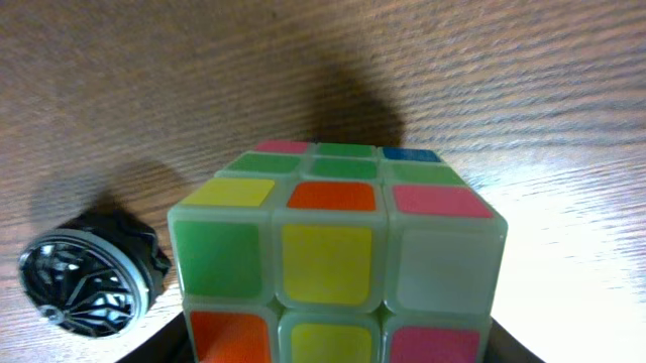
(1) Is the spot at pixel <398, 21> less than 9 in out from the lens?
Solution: Yes.
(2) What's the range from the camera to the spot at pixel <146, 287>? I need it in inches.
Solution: Looks like 5.1 in.
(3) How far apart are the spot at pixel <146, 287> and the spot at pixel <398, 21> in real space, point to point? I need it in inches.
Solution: 5.3 in
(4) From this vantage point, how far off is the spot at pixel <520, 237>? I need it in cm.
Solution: It's 12.3 cm away.
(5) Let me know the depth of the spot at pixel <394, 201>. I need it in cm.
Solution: That's 6.2 cm.
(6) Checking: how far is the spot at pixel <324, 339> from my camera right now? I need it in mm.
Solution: 64 mm.
